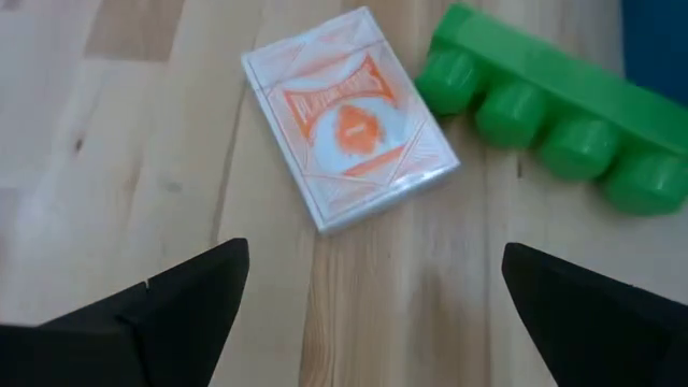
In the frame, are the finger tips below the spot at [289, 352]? No.
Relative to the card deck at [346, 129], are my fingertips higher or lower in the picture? Lower.
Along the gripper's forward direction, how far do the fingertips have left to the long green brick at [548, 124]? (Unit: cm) ~5.8 cm.
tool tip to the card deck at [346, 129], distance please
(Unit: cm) ~6.4 cm.
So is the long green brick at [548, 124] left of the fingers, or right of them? Right.
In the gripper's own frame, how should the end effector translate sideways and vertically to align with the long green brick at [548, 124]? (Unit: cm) 7.9 cm right and 3.1 cm up.
